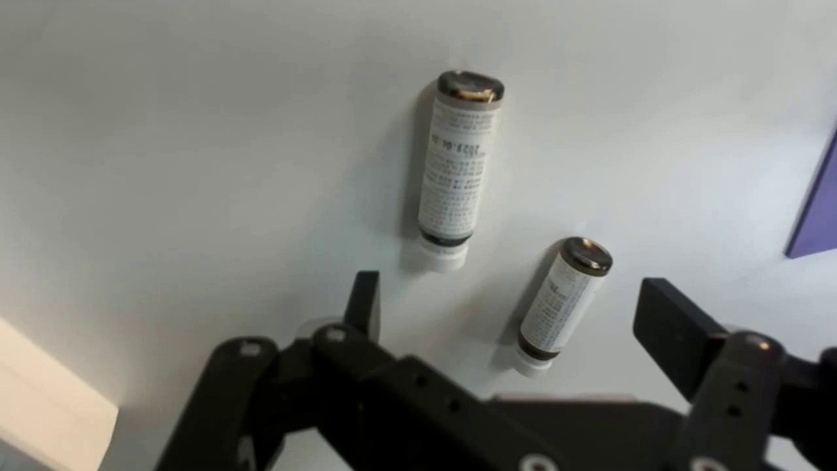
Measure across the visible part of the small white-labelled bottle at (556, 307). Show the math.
Actual span: about 2.4 cm
Opposite edges: (535, 296), (580, 319)
Span in pixels = sqrt((580 - 535)^2 + (319 - 296)^2) = 51 px
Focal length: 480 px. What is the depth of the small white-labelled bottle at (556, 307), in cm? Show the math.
Distance = focal length * actual span / span in pixels = 480 * 2.4 / 51 = 22.6 cm
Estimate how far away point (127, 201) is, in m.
0.18
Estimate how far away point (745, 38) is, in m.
0.19
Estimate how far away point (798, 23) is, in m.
0.19
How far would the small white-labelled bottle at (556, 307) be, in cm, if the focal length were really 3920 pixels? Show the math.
Distance = focal length * actual span / span in pixels = 3920 * 2.4 / 51 = 184.5 cm
